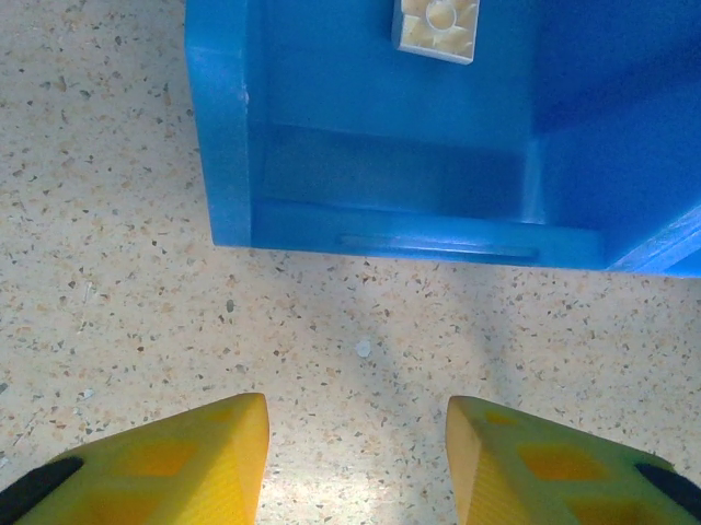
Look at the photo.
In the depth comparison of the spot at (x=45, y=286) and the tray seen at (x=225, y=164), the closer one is the tray seen at (x=225, y=164).
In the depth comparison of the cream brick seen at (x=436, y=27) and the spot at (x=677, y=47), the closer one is the spot at (x=677, y=47).
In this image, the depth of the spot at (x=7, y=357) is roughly 171 mm.
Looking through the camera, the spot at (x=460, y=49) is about 175 mm away.
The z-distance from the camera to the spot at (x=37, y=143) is 171 mm.
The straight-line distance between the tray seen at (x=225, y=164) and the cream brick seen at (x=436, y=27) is 119 mm.
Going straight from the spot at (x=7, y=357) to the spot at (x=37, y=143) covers 87 mm.
